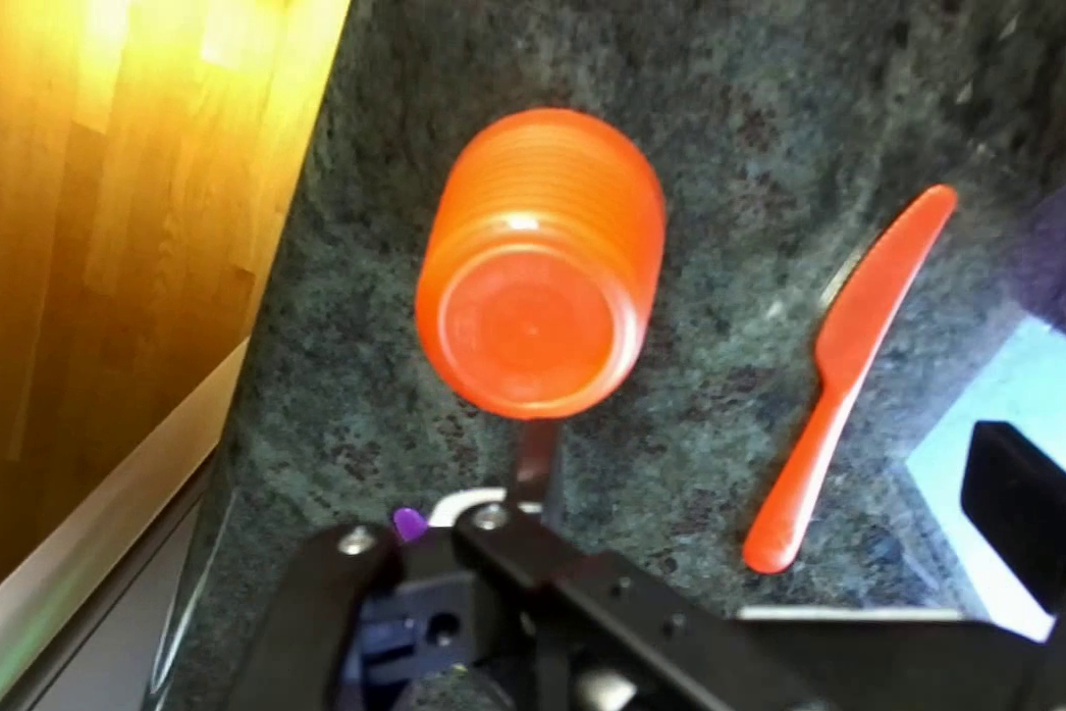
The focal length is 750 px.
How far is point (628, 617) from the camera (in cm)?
8.7
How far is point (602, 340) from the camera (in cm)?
18.6
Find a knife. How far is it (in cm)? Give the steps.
Pixel: (843, 357)
Edges: (749, 568), (921, 192)
Size in the image = sqrt((921 - 749)^2 + (568 - 192)^2) = 413 px
Real size: about 16.9 cm
Depth = focal length * real size / size in the image = 750 * 16.9 / 413 = 30.7 cm
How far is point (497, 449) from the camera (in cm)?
30.4
